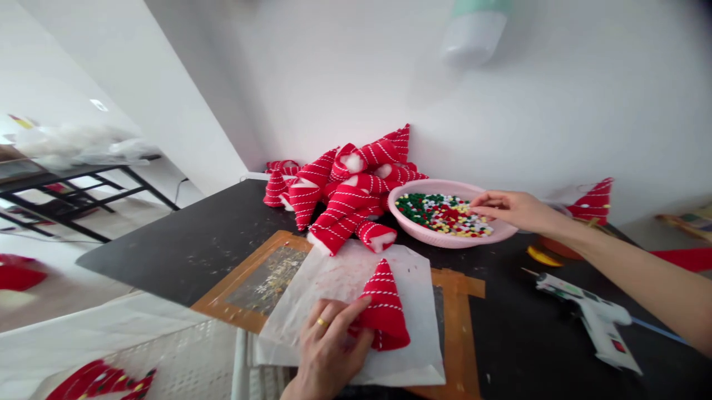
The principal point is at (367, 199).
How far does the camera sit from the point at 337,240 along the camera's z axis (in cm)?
37.0

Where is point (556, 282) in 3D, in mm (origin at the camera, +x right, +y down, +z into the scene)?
(333, 194, 310)

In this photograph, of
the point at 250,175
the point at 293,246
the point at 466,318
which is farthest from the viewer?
the point at 250,175

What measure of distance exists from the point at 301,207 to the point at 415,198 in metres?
0.313

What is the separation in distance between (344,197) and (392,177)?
0.518 feet

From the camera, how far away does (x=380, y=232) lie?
36.7 cm

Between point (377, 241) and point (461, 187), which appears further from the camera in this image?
point (461, 187)

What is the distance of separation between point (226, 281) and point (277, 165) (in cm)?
54.6

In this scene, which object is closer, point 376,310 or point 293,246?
point 376,310

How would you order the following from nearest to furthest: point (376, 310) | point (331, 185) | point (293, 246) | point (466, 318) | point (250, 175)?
point (376, 310) < point (466, 318) < point (293, 246) < point (331, 185) < point (250, 175)

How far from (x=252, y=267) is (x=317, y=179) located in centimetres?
29.5

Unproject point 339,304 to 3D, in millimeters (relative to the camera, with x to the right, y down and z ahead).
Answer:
(-37, 181, 228)

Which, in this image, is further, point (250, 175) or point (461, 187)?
point (250, 175)

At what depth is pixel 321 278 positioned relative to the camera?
334 millimetres

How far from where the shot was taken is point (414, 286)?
32.4 centimetres

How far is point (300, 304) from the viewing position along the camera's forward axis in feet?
0.958

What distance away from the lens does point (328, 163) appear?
46.2 cm

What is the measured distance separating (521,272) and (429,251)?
174mm

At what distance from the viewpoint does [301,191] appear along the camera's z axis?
0.426 m

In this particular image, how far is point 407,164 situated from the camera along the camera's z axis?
21.37 inches

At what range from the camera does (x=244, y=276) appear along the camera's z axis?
0.340m

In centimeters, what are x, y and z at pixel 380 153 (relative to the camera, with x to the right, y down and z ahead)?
(3.2, -15.6, 44.1)

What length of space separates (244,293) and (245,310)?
38 mm
